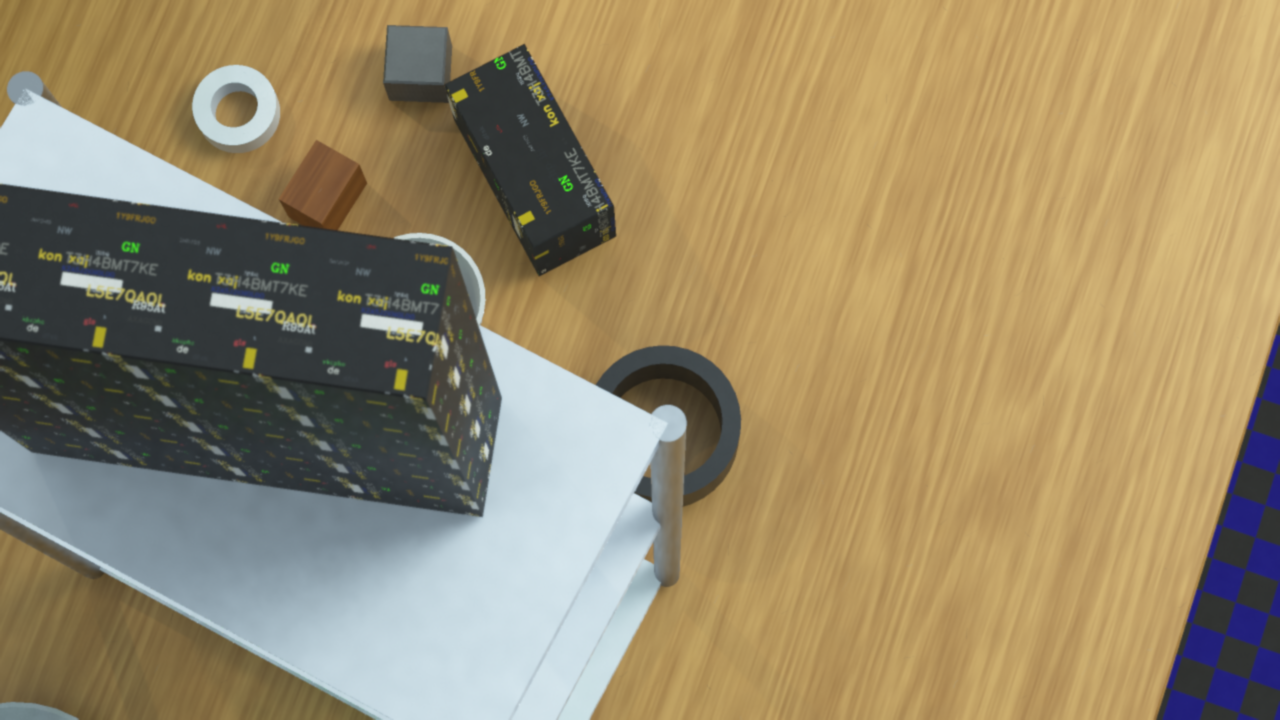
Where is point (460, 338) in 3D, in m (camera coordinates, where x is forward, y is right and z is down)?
(0.916, -0.066, -0.008)

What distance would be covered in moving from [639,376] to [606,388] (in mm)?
35

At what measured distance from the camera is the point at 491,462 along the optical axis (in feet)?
3.626

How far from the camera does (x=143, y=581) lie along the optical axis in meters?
1.098

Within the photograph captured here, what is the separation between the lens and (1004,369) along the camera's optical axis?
5.438 feet

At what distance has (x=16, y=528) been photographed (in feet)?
4.662

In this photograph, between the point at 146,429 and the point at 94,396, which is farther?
the point at 146,429

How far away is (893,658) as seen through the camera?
161.8 cm

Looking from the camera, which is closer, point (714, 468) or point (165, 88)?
point (714, 468)

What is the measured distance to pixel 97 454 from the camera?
1085 mm

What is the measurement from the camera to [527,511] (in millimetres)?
1103

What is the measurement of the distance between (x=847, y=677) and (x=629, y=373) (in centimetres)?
24.3

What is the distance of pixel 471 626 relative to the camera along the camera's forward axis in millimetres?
1092

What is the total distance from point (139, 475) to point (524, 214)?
0.536 m

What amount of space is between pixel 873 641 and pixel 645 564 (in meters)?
0.157

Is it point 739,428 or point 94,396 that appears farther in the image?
point 739,428

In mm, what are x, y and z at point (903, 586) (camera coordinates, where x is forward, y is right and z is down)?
(1628, 172, 148)
